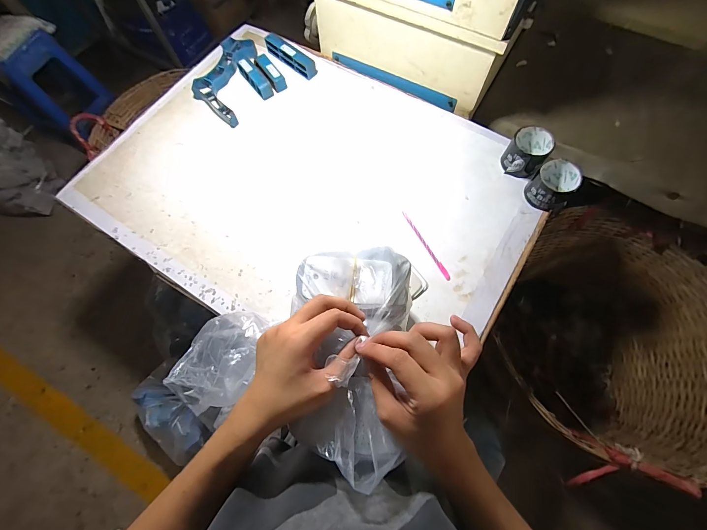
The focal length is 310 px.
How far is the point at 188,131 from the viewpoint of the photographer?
790 millimetres

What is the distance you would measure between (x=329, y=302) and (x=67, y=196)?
0.818 m

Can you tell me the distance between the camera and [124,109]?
1.341m

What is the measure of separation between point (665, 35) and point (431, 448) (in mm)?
869

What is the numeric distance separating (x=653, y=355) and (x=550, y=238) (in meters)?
0.598

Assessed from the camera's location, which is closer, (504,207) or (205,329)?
(205,329)

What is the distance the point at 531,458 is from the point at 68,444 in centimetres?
195.8

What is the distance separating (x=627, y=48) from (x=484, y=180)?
920mm

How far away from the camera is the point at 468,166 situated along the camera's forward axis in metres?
0.749

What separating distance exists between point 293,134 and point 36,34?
149.4 centimetres

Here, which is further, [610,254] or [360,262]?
[610,254]

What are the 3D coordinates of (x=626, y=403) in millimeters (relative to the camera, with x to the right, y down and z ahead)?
(1054, 536, 1199)

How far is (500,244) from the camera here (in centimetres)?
67.1

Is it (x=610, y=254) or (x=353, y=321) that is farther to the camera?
(x=610, y=254)

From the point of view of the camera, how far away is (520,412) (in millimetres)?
1192

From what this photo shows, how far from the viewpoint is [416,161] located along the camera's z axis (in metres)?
0.769

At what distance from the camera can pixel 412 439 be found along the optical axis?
0.929 ft

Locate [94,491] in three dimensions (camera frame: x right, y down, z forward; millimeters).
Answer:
(-1087, 949, 1299)

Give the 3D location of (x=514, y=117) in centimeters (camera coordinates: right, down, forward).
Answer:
(45.2, -41.2, 86.9)

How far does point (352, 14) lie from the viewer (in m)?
0.776

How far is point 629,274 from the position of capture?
119.2 cm

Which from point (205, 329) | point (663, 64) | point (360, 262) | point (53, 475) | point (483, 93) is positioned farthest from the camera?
point (53, 475)

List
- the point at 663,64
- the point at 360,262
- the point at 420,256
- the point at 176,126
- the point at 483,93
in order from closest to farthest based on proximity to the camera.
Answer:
the point at 360,262 → the point at 420,256 → the point at 176,126 → the point at 483,93 → the point at 663,64
